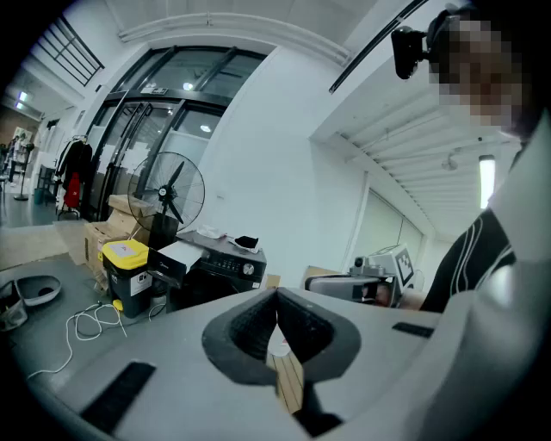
> How far is the surface at (310, 226) from me, looking through this camera?
166 centimetres
> depth of the surface at (281, 308)
10 centimetres
> Tell me which of the surface at (282, 183) and the surface at (194, 214) is more distant from the lens.
the surface at (282, 183)
> Is the surface at (281, 229) more remote from the camera than the surface at (305, 302)? Yes or no?
yes
> how far away is the surface at (329, 183) from the camera in this shot
171 centimetres
